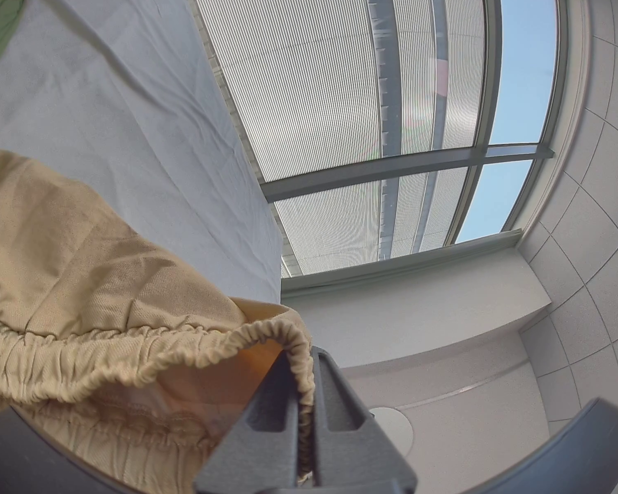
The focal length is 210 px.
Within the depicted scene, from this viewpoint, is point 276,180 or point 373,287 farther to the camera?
point 373,287

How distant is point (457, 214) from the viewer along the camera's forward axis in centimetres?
177.0

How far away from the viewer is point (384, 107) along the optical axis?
1074 millimetres

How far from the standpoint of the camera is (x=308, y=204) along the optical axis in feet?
4.853

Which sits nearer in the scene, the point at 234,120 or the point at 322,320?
the point at 234,120

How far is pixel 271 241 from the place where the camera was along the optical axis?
1303 mm

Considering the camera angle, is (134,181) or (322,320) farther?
(322,320)

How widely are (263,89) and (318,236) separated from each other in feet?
3.703

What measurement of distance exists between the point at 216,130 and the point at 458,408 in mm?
2979

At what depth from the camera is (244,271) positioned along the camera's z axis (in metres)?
0.821

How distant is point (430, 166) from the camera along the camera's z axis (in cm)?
127.4

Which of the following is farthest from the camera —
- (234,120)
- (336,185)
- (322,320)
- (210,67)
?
(322,320)

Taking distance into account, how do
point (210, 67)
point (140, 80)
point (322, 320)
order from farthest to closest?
point (322, 320)
point (210, 67)
point (140, 80)

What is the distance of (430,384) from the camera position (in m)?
1.796

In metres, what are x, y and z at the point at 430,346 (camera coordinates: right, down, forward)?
(1.048, 0.866, 1.606)

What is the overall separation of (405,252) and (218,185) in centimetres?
187.6

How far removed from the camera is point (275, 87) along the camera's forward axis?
93.2 centimetres

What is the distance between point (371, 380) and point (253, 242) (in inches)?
75.13

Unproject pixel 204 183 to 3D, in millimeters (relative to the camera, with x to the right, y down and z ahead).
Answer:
(-335, -205, 622)

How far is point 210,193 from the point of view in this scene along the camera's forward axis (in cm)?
64.6

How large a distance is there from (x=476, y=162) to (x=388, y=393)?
87.11 inches

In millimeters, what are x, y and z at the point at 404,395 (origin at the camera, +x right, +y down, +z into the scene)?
(978, 1505, 1804)

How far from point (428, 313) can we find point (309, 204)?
1456mm
